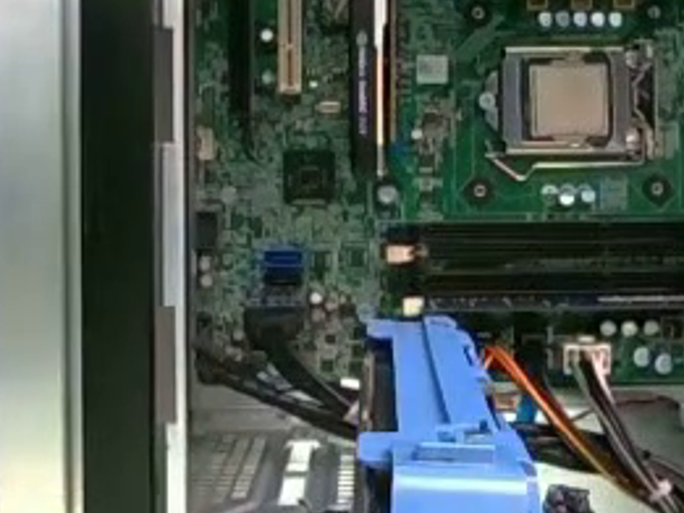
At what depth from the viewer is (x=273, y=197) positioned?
1.422 ft

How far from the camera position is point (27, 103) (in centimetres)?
45.1

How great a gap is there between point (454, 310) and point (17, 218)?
19.4 centimetres

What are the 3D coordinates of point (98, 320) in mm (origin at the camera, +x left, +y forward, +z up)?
(64, 281, -17)

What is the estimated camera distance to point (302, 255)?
1.408 ft

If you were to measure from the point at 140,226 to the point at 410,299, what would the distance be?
0.524 feet

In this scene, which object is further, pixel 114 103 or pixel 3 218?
pixel 3 218

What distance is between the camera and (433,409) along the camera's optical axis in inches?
7.18

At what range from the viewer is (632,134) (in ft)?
1.406

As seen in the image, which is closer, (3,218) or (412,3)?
(412,3)

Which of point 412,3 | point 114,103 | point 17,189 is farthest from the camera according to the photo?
point 17,189

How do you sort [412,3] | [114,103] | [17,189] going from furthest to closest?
[17,189], [412,3], [114,103]

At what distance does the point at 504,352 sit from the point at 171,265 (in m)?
0.169

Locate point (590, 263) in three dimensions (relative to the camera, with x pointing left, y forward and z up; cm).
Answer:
(-10.3, 42.9, -0.2)

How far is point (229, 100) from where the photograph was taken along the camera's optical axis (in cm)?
42.8

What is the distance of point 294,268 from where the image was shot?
0.427 meters

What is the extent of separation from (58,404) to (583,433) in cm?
22.3

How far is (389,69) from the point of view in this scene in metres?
0.361

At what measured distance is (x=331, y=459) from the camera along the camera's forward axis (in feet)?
1.302

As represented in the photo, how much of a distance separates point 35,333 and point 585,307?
9.28 inches

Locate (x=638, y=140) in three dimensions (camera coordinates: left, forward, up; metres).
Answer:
(-0.124, 0.428, 0.049)

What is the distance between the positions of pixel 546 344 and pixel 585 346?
0.016 meters
